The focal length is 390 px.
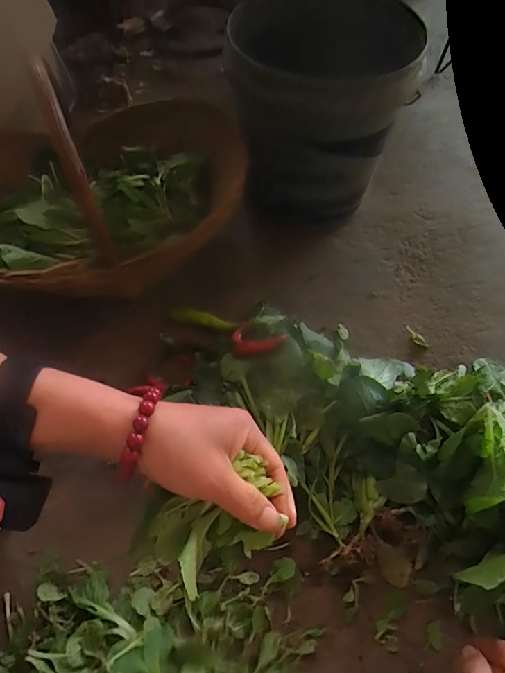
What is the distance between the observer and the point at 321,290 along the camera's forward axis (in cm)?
62.2

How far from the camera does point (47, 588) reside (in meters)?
0.447

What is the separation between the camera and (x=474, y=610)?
1.400ft

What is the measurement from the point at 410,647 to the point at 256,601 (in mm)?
166

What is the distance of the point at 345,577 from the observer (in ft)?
1.471

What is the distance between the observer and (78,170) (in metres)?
0.411

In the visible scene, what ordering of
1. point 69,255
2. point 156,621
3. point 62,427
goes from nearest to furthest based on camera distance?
point 62,427
point 156,621
point 69,255

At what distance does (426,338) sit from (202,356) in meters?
0.336

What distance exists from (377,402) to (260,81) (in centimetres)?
42.1

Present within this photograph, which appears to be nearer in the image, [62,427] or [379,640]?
[62,427]

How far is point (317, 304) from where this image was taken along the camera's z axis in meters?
0.610

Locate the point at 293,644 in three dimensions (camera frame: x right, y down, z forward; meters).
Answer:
(0.043, 0.327, 0.423)

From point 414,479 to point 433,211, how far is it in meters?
0.494

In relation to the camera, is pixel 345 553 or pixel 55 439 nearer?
pixel 55 439

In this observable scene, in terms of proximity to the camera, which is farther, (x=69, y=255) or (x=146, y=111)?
(x=146, y=111)

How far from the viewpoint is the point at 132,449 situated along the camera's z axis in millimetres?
229

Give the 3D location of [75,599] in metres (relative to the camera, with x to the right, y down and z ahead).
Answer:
(-0.192, 0.285, 0.431)

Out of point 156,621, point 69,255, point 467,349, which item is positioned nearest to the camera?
point 156,621

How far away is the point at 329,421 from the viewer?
49.5 centimetres

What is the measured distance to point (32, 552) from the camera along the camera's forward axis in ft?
1.558

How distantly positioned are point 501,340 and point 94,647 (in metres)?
0.641

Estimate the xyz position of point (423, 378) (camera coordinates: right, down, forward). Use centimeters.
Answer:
(19.5, 4.7, 44.6)

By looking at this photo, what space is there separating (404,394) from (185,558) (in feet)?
1.051
